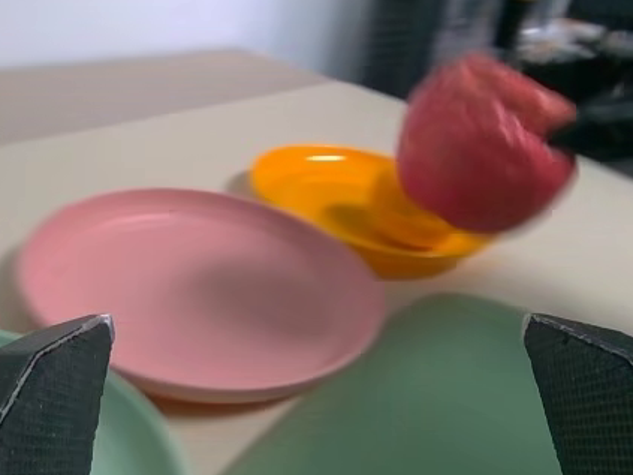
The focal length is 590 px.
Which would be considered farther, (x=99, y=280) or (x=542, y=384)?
(x=99, y=280)

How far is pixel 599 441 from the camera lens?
81 millimetres

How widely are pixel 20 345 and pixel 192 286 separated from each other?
0.856 feet

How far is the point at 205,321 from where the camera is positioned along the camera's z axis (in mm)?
308

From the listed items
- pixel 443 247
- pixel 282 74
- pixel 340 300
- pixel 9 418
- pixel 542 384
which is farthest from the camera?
pixel 282 74

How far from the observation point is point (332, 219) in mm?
457

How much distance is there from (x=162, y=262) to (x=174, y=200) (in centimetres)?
6.0

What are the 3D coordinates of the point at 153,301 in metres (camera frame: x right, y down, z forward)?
(-0.088, 0.035, 0.313)

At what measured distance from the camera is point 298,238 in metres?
0.39

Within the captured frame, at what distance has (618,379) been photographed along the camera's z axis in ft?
0.26

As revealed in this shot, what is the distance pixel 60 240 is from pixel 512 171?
245mm

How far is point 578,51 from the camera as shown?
307mm

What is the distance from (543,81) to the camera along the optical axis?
0.31 meters

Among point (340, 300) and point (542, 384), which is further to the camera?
point (340, 300)

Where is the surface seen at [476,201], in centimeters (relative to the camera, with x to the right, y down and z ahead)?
(6.9, -1.5, 26.5)

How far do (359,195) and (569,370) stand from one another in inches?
16.82

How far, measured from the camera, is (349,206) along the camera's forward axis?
0.49m

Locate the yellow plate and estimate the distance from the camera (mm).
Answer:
(326, 194), 502 mm
